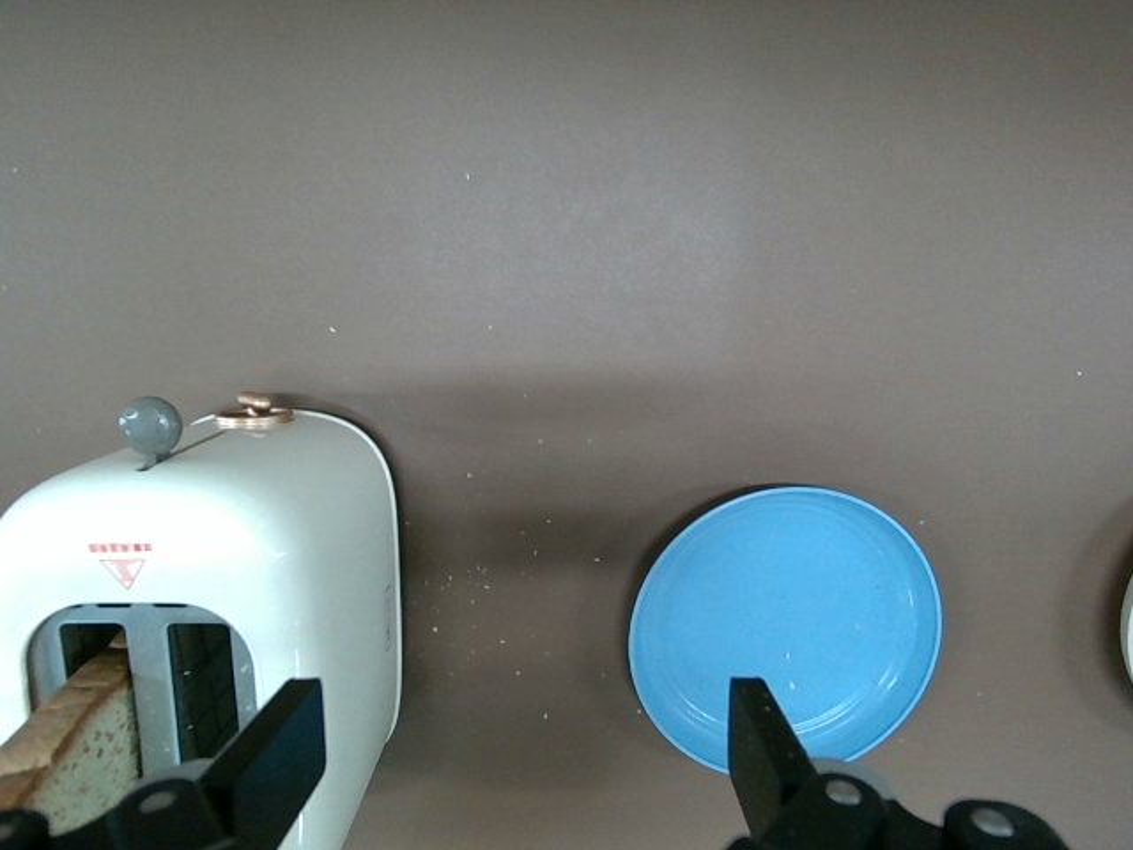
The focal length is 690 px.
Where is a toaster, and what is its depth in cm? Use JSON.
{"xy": [234, 544], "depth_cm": 26.6}
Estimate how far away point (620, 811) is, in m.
0.474
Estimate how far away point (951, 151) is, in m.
0.403
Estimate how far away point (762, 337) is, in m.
0.419
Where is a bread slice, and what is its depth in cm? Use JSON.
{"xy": [73, 760], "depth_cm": 24.5}
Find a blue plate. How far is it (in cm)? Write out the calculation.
Position in the image: (792, 585)
Edge pixels: (628, 638), (940, 612)
Size in pixels = sqrt((940 - 628)**2 + (638 - 612)**2) = 313 px
True size ~ 20.0 cm
Depth = focal length * true size / size in pixels = 690 * 20.0 / 313 = 44.1 cm
